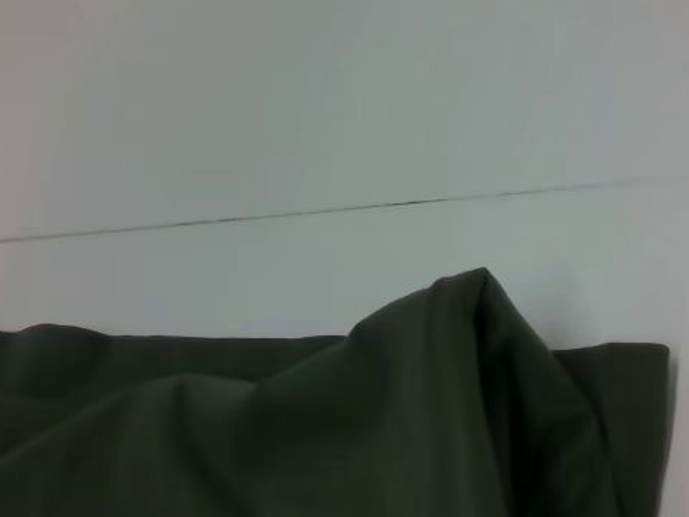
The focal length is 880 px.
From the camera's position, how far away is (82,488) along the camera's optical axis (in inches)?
15.20

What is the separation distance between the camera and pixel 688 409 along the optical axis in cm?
29.8

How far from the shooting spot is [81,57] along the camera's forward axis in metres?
0.730

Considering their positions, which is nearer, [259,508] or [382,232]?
[259,508]

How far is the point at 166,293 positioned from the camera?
459mm

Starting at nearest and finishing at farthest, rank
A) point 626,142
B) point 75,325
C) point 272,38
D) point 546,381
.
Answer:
point 546,381 < point 626,142 < point 75,325 < point 272,38

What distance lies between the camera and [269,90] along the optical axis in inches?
22.08

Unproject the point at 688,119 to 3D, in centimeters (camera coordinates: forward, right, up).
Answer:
(38.7, 15.0, 6.1)

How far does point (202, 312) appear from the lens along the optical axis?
1.430 feet

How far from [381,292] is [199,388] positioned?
91mm

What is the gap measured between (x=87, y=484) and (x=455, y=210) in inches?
7.99

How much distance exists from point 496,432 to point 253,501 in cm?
9.9

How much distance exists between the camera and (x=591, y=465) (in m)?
0.293

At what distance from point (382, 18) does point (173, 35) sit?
0.656ft

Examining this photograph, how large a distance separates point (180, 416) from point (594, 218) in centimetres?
19.6

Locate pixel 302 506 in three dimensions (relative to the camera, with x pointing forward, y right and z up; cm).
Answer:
(33.1, -1.6, -9.1)

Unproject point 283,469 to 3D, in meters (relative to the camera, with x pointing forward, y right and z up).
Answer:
(0.346, -0.024, -0.081)

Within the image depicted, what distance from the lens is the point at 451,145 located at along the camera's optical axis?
444 millimetres

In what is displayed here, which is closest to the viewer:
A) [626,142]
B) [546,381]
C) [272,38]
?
[546,381]

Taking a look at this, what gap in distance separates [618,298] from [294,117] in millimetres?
250

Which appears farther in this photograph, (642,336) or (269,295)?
(269,295)

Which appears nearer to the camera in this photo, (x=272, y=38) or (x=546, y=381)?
(x=546, y=381)

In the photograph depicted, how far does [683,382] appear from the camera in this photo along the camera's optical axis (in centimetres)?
30.5
